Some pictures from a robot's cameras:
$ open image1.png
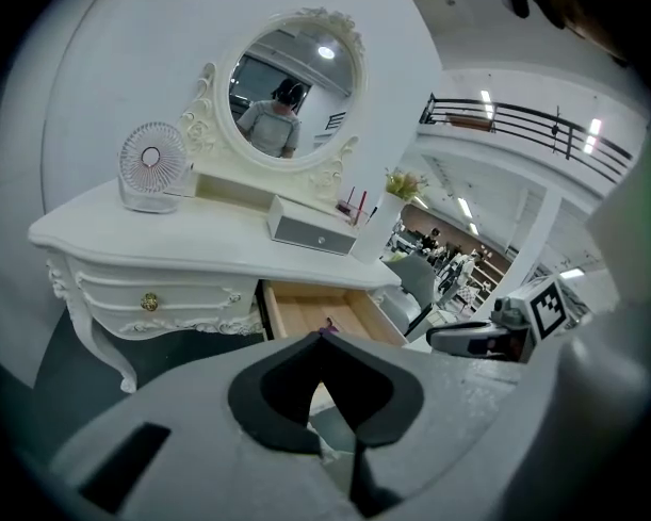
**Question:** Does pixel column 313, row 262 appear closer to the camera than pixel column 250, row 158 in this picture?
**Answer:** yes

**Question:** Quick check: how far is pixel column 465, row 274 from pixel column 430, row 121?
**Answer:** 3445 millimeters

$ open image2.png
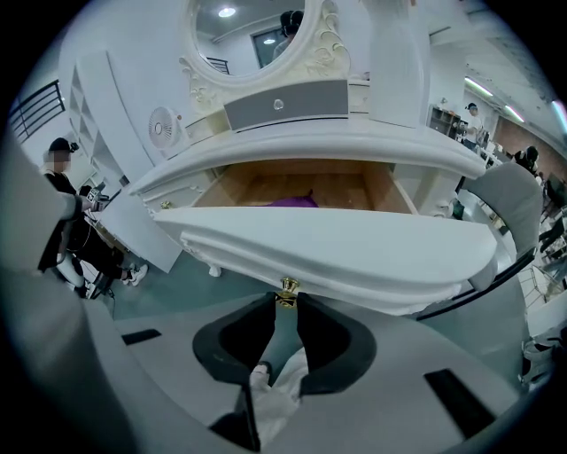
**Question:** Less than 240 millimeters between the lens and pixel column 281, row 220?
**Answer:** yes

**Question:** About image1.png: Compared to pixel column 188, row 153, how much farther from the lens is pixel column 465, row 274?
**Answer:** 2729 millimeters

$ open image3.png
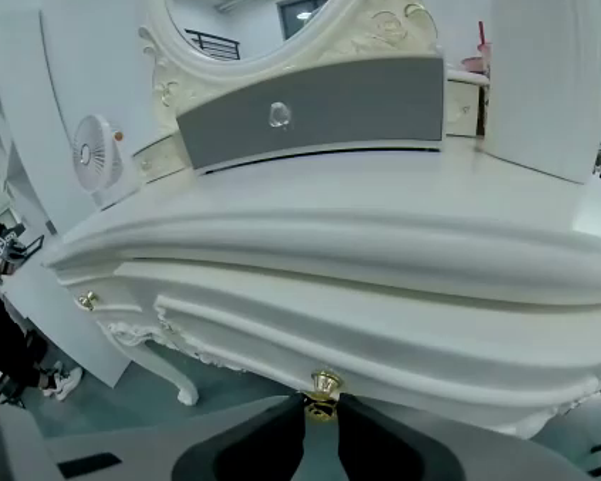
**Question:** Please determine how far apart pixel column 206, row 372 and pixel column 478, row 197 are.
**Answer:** 1039 millimeters

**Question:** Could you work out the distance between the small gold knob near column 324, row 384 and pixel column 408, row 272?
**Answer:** 84 millimeters

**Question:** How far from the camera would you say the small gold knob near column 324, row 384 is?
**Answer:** 103 millimeters

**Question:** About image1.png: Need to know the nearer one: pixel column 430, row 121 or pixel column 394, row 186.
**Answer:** pixel column 394, row 186

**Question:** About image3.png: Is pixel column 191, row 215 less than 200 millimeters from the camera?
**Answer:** yes

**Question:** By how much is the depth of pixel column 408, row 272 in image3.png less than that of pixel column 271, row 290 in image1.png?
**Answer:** 257 millimeters

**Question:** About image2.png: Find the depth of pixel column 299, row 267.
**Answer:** 101 millimeters

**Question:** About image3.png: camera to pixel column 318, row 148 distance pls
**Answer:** 175 millimeters

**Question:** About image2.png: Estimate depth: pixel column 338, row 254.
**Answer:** 85 millimeters

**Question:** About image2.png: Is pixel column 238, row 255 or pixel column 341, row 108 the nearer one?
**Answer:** pixel column 238, row 255

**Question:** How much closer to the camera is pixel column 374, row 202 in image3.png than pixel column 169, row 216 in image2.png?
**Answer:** 61 millimeters

